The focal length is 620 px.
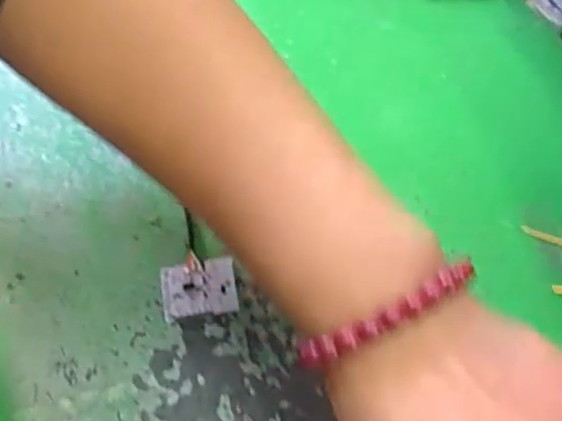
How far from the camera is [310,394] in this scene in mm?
258

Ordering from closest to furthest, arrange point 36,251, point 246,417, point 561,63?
1. point 246,417
2. point 36,251
3. point 561,63

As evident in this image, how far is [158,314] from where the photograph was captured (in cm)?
27.4

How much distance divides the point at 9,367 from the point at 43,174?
0.308 ft

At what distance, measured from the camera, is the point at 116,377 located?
0.262m

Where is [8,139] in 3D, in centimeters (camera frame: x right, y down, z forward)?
(-13.6, -3.6, 31.4)

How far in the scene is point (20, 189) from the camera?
300 mm

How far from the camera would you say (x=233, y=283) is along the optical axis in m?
0.277

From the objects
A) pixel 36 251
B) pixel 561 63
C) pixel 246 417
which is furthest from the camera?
pixel 561 63

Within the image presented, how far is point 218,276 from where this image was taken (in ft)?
0.914

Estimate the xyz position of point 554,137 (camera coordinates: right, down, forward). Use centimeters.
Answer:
(14.3, -3.8, 31.9)

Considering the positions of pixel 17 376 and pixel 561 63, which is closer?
pixel 17 376

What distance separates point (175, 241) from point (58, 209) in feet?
0.196

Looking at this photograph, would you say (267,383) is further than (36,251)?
No

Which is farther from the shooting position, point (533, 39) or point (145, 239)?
point (533, 39)

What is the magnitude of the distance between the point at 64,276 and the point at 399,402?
0.168 metres

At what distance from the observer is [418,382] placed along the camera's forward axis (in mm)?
184

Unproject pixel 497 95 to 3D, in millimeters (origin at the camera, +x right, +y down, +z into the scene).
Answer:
(117, -62, 332)

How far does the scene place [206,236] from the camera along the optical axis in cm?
28.4

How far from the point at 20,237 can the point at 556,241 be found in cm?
25.2

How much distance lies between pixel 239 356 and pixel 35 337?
8.8 cm

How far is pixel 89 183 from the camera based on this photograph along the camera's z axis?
0.303 metres
